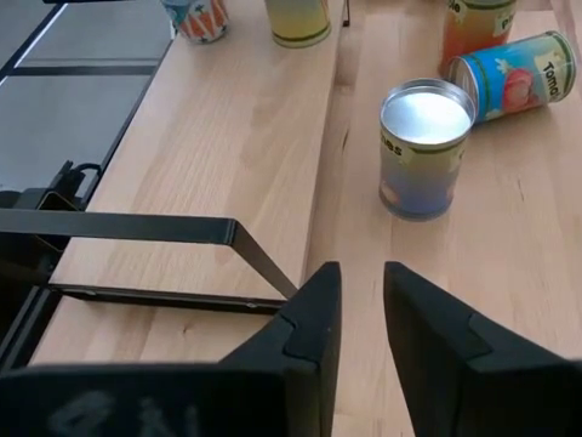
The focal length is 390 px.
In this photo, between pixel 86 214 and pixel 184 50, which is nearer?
pixel 86 214

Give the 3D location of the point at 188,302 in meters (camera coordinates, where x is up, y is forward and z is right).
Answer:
(-0.068, 0.328, -0.082)

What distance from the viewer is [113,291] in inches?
12.21

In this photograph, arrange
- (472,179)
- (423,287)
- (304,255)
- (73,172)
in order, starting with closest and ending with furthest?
(423,287) → (304,255) → (472,179) → (73,172)

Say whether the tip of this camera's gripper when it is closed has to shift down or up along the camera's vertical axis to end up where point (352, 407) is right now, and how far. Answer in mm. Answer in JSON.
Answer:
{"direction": "down", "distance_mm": 112}

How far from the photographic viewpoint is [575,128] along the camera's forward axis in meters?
0.360

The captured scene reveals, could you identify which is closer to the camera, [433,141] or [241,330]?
[433,141]

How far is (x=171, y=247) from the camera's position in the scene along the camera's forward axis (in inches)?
12.44

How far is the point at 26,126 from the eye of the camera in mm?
1819

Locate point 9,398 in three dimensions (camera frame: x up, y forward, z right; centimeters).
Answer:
(-1.6, 3.6, -2.4)

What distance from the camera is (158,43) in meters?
2.028

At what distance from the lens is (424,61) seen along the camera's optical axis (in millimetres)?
450

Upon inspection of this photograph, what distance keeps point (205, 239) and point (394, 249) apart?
21.4 centimetres

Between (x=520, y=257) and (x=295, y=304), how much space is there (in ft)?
0.956

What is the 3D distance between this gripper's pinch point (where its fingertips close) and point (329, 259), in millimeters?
228

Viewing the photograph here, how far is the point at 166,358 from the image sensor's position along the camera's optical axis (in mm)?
315

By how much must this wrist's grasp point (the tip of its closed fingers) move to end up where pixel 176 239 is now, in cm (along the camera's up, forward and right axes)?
(1.1, 4.7, -6.4)

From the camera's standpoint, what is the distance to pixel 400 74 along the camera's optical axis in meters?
0.446

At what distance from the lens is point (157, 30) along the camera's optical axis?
2.099 metres

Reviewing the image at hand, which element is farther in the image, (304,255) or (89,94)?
(89,94)

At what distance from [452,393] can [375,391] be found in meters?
0.231

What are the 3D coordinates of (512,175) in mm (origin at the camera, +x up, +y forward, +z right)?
(40, 345, 205)

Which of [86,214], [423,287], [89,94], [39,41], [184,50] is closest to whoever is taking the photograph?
[423,287]

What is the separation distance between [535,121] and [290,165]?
0.254m

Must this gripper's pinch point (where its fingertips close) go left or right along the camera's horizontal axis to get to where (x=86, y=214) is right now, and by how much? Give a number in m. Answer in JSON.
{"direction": "left", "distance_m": 0.104}

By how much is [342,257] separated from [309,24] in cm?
24.8

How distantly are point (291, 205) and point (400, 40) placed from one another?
0.300m
